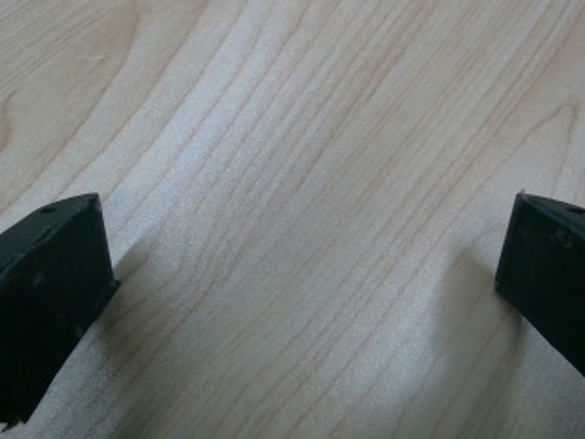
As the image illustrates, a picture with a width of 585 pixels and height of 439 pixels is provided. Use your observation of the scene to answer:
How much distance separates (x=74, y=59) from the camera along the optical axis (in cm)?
12.1

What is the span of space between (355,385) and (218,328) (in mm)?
38

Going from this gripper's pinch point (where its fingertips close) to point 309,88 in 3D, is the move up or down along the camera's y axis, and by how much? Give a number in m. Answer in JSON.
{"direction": "up", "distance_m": 0.042}

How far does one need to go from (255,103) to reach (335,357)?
0.249 ft

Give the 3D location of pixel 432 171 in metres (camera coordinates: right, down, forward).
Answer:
(0.040, -0.014, 0.114)

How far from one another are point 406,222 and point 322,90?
0.153ft

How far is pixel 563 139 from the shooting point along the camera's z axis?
118 millimetres

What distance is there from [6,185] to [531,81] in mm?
159

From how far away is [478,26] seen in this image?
0.131 meters

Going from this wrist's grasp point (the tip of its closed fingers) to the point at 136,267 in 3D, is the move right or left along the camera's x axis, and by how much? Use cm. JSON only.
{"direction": "left", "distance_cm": 4.8}

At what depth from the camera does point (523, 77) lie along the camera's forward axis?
0.124 metres

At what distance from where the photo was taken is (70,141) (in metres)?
0.114

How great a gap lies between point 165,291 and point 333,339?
0.046m

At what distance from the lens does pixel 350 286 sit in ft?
0.345

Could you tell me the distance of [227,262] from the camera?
0.355 feet

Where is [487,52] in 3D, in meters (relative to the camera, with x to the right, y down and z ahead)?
(0.061, -0.053, 0.127)

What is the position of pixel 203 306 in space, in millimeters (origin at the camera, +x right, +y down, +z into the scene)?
(-24, 23, 105)

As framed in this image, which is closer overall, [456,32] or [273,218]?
[273,218]

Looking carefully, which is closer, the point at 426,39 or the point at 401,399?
the point at 401,399

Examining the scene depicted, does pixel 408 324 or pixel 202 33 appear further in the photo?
pixel 202 33

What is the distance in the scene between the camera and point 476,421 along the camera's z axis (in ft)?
0.323

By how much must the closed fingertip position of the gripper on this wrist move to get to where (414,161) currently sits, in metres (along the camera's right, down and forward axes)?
(0.029, -0.018, 0.003)

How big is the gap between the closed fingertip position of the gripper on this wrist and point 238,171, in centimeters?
2.6

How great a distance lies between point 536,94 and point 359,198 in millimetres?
65

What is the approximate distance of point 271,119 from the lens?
0.118 meters
